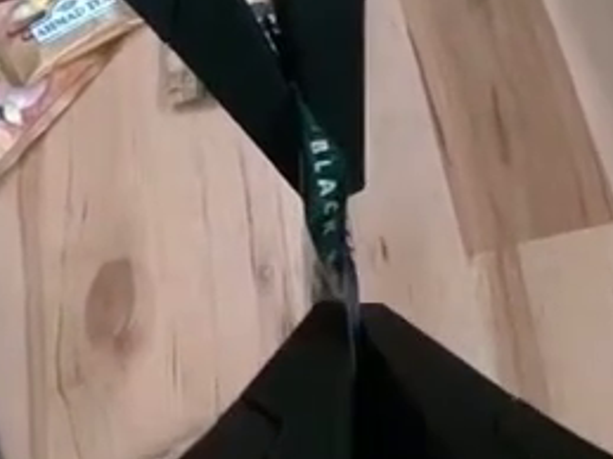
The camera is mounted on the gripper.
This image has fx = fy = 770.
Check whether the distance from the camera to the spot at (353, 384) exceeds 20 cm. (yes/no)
No.
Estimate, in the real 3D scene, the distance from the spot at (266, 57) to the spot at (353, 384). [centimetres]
Around 5 cm.
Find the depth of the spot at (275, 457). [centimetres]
Around 6 cm.
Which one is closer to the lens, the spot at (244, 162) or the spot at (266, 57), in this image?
The spot at (266, 57).
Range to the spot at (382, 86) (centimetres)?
Around 25 cm.
